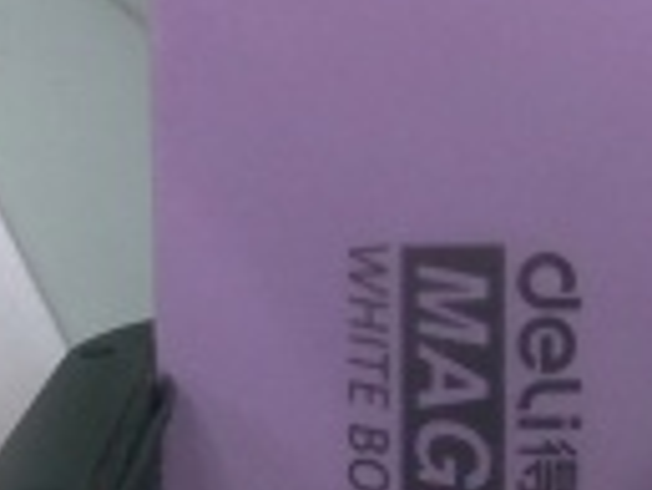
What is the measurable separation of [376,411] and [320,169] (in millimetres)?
20

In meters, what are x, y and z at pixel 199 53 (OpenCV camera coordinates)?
(-0.010, -0.015, 0.089)

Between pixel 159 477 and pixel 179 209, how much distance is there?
0.071ft

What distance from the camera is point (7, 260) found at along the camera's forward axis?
0.193m

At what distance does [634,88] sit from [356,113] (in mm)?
21

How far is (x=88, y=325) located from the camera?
0.180m

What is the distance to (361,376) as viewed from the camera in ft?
0.284

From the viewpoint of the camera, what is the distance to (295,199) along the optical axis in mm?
88

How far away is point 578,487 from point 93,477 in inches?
1.45

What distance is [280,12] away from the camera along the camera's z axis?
0.288ft

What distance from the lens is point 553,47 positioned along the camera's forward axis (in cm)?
8.5

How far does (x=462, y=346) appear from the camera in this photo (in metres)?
0.086

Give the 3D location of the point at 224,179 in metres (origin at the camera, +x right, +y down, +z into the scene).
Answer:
(-0.008, -0.005, 0.089)

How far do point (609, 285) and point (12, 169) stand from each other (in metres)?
0.136

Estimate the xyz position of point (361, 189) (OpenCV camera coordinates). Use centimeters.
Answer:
(0.3, -0.4, 8.7)

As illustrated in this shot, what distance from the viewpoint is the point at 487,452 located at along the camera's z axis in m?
0.085

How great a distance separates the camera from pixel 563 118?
0.280ft
